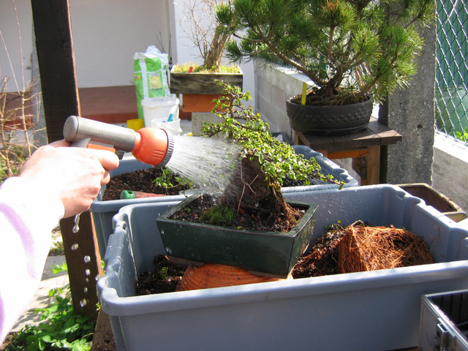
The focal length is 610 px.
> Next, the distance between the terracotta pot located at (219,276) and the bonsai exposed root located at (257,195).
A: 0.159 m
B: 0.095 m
A
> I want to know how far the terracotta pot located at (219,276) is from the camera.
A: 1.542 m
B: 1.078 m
B
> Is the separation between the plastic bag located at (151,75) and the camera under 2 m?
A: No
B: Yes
A
